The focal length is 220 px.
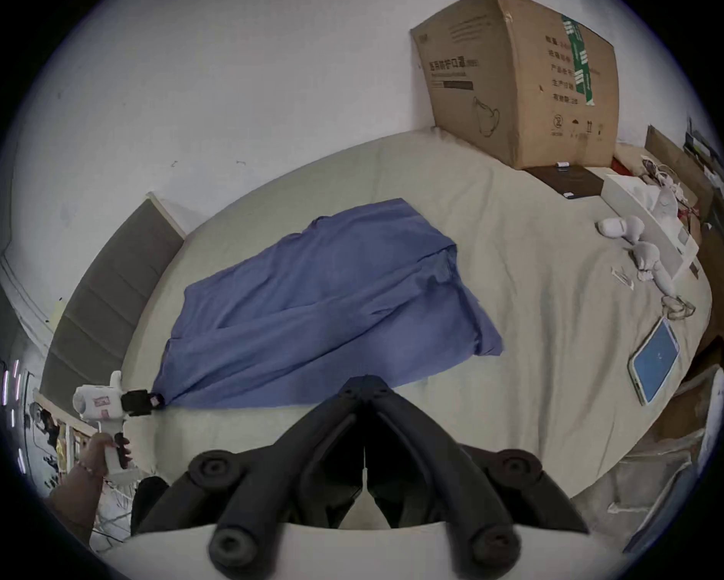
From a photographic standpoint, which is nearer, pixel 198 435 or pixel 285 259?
pixel 198 435

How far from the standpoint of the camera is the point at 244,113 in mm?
654

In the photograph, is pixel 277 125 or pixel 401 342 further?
pixel 277 125

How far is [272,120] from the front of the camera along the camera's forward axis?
71.3 cm

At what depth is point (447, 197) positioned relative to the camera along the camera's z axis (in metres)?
0.40

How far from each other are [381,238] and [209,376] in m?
0.37

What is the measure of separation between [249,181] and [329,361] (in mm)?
1054

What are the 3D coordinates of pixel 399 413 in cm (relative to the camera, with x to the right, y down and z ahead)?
(1.4, 4.7, 7.4)

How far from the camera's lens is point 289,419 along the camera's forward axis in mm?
229

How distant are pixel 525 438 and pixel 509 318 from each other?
0.14 m

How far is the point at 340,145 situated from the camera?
85.8cm

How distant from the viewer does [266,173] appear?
0.90 m

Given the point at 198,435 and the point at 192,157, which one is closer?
the point at 198,435

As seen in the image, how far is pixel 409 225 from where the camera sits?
352mm

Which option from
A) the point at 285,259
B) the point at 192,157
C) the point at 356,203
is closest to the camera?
the point at 285,259

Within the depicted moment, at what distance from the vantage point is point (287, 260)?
0.40 metres

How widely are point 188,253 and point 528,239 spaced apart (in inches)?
45.97

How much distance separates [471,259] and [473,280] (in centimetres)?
4.0

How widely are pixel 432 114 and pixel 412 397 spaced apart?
111.3 centimetres

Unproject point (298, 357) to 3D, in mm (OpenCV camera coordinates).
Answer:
(-84, 89, 271)

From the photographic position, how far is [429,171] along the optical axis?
491 mm

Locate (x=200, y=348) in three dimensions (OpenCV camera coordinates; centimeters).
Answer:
(-30.9, 11.1, 33.2)

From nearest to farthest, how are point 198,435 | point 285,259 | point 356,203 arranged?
point 198,435, point 285,259, point 356,203
